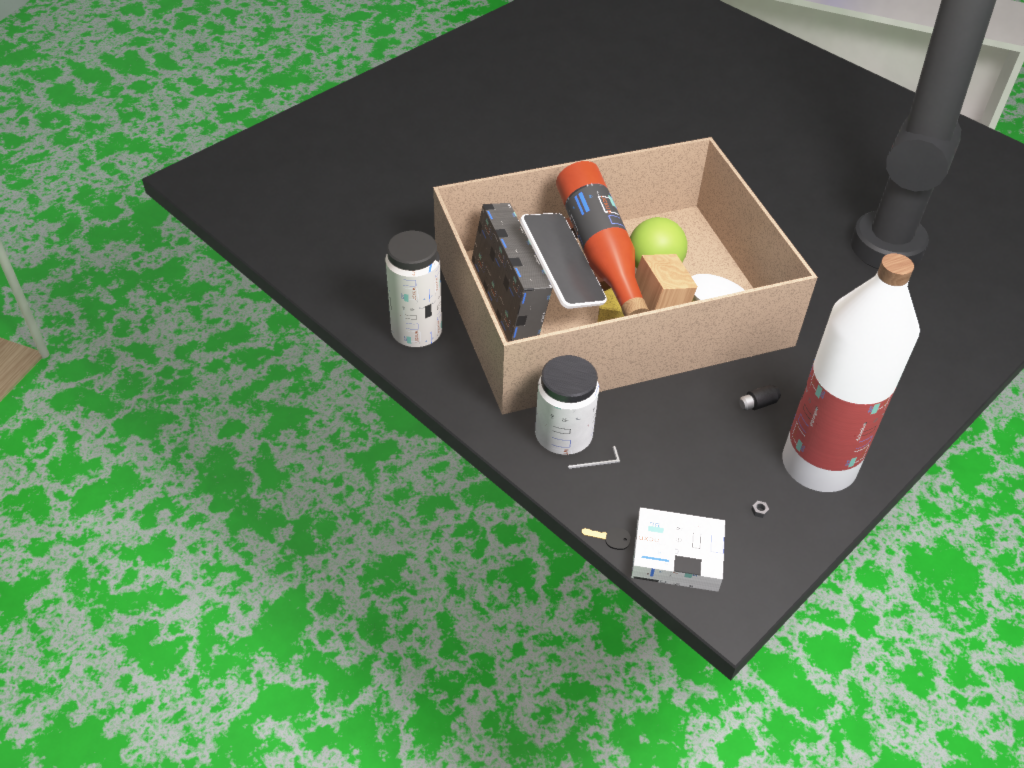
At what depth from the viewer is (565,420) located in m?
1.203

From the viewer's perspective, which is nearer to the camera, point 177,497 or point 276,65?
point 177,497

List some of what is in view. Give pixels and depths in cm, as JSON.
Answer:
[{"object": "phone", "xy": [563, 260], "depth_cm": 133.0}, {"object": "plug", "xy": [760, 398], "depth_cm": 129.5}]

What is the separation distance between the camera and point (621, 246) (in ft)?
4.318

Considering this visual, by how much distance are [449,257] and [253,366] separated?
125.6cm

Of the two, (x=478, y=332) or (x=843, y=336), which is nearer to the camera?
(x=843, y=336)

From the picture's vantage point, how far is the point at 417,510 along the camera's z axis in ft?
7.424

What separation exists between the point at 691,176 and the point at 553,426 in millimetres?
505

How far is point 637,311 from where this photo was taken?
50.64 inches

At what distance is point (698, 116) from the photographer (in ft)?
5.669

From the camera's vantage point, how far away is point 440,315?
53.29 inches

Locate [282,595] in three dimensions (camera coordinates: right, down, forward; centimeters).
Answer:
(-45.5, 41.9, 211.8)

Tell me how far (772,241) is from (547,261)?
29.9 cm

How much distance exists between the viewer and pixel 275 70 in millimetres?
3370

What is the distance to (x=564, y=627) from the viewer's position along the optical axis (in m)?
2.087

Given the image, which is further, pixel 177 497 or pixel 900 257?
pixel 177 497

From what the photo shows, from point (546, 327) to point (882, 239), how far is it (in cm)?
49.2

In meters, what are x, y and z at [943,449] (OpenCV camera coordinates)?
(0.520, 0.079, 1.287)
